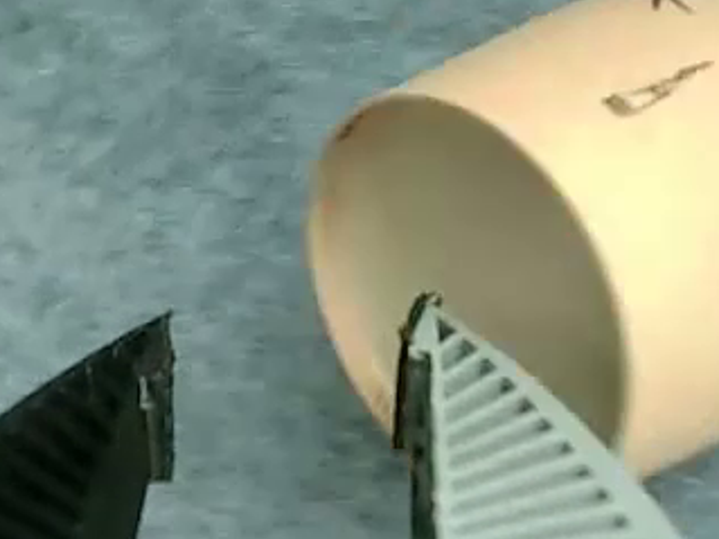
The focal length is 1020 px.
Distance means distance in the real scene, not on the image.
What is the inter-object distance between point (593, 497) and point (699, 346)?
0.112 ft

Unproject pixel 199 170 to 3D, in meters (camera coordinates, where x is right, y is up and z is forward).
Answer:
(-0.033, 0.021, 0.211)

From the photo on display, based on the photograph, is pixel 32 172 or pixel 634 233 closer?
pixel 634 233

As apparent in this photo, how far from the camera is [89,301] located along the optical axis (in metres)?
0.22

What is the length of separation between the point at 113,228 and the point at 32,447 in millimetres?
117

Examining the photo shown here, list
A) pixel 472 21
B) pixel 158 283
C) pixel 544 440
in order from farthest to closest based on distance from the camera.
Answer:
1. pixel 158 283
2. pixel 472 21
3. pixel 544 440

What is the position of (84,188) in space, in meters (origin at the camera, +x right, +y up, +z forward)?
(-0.059, 0.017, 0.215)

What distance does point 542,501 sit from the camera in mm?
98

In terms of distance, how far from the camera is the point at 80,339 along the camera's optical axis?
224mm

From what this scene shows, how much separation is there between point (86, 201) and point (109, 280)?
1.8cm

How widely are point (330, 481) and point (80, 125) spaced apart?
0.312ft

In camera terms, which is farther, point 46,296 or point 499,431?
point 46,296

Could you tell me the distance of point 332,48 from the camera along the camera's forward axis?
201mm

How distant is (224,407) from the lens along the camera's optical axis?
226 mm

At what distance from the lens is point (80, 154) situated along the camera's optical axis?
213 millimetres

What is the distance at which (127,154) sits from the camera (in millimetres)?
212

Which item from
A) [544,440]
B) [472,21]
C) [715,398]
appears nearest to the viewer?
[544,440]

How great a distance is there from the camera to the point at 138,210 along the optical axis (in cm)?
21.5

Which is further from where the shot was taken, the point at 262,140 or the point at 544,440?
the point at 262,140

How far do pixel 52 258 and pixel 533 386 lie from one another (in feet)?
0.45

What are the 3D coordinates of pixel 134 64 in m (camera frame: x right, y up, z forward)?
(-0.047, 0.043, 0.206)

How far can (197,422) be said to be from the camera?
0.23m
